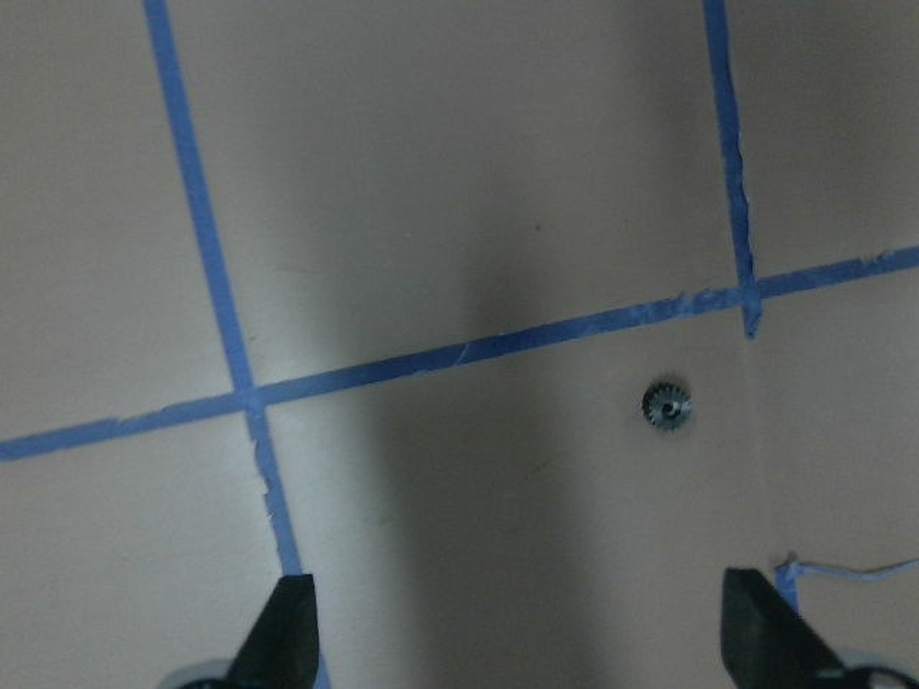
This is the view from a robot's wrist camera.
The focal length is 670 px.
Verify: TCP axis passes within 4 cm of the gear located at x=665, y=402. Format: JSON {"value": false}
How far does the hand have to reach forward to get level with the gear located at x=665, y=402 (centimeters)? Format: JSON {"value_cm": 16.4}
